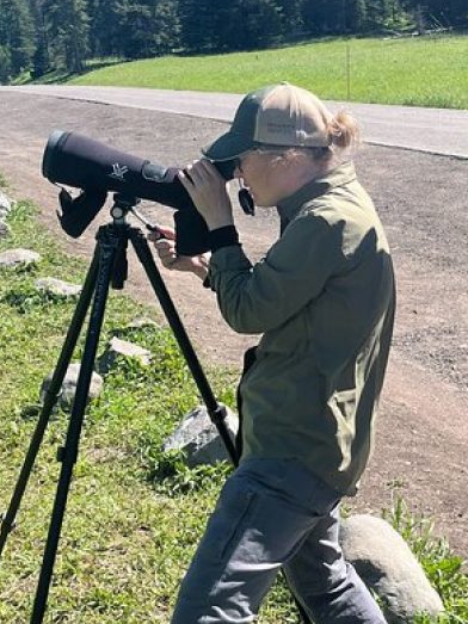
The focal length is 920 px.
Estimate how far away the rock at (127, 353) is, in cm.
601.6
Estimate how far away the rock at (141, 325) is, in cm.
684.0
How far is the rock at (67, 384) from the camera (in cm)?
529.9
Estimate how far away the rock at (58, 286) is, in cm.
770.7
